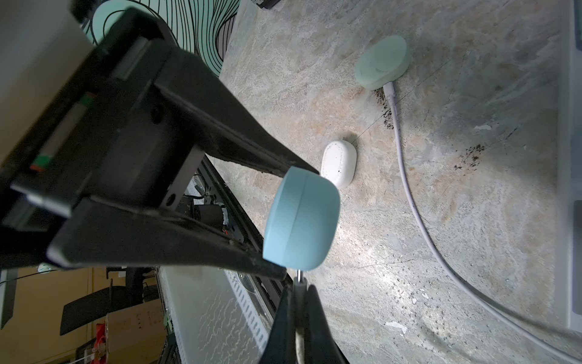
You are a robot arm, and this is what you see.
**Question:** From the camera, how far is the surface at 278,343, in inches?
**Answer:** about 2.5 inches

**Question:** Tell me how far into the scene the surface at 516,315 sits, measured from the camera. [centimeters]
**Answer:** about 16.4 centimeters

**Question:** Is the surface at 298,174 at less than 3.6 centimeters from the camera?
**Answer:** no

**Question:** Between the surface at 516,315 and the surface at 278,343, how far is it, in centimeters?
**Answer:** about 21.5 centimeters

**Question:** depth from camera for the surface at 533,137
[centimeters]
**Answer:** about 16.5 centimeters

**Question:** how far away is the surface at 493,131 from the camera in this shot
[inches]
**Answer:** about 7.1 inches

